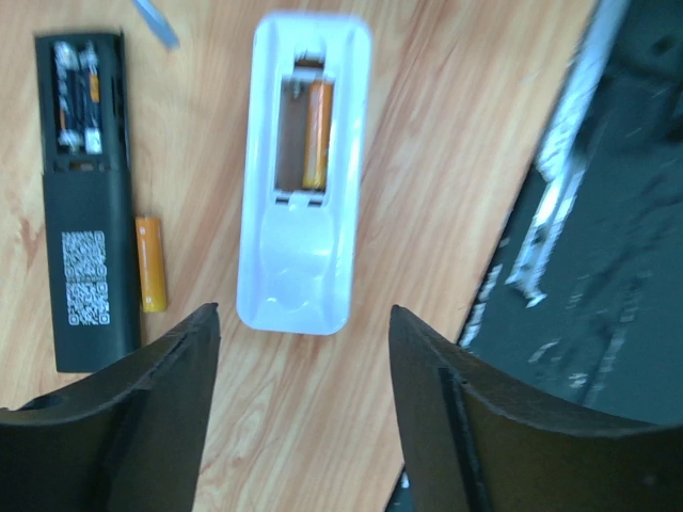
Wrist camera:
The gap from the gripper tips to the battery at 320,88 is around 9.4 cm.
